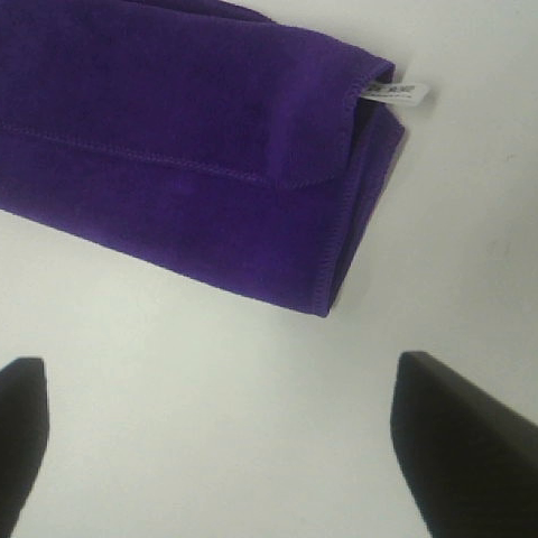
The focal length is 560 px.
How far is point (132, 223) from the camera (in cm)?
27.6
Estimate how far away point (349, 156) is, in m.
0.259
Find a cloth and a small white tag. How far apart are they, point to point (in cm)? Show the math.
Cloth: at (196, 137), depth ≈ 26.3 cm
Small white tag: at (408, 94), depth ≈ 25.8 cm
Offset in the image plane ≈ 9.9 cm
Depth offset = 26.3 - 25.8 = 0.5 cm
Straight-line distance = √(offset in the image plane² + depth offset²) = √(9.9² + 0.5²) = 9.9 cm
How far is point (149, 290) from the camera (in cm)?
29.1
